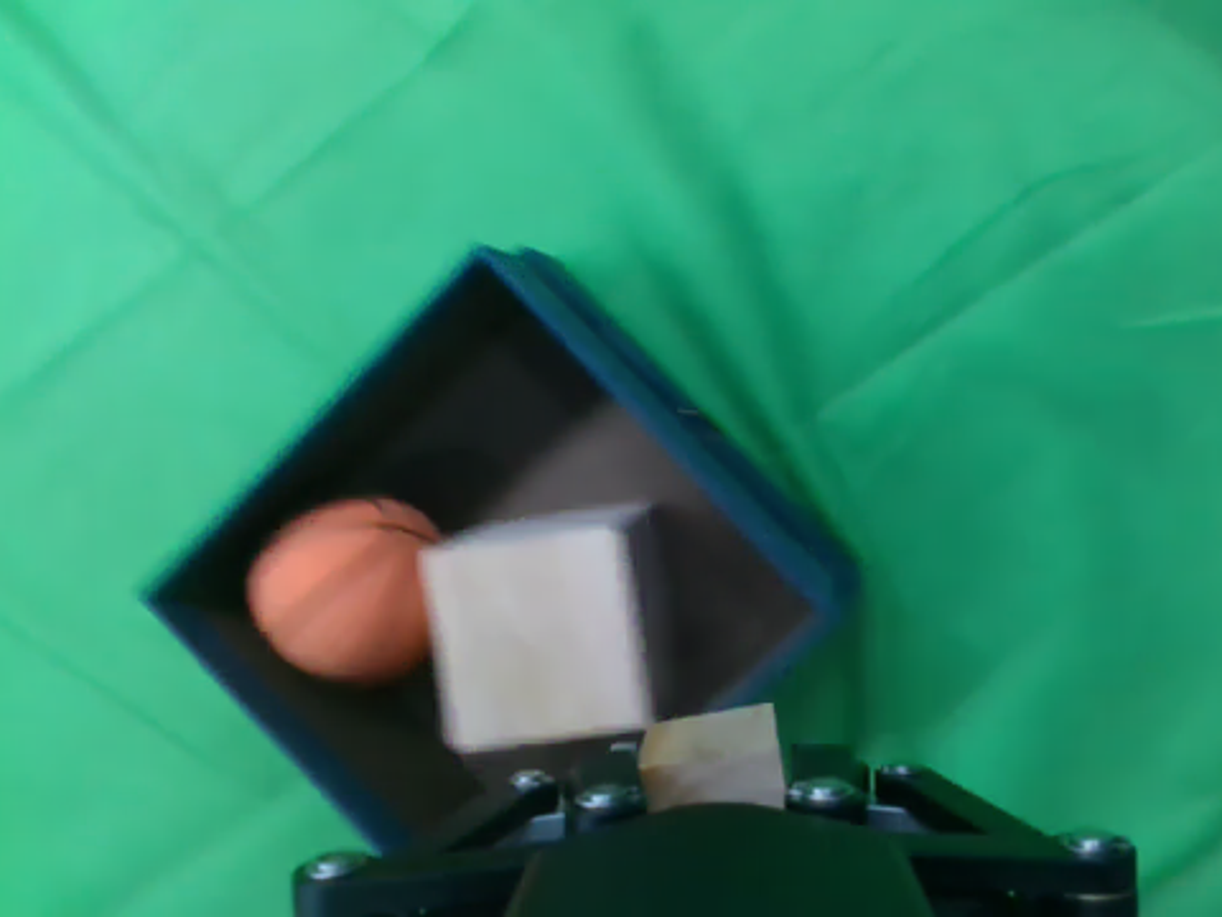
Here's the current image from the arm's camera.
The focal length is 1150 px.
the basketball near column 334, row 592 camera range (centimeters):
34.1
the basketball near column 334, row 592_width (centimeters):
5.5
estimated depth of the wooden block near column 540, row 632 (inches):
13.1
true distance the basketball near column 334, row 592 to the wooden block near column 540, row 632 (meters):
0.064
